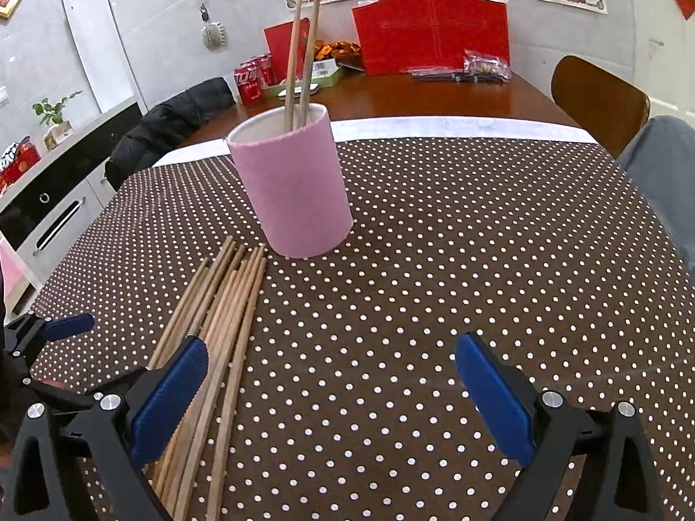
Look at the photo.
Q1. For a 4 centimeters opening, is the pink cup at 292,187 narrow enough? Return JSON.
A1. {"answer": false}

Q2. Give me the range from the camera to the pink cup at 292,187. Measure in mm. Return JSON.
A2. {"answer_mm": 218}

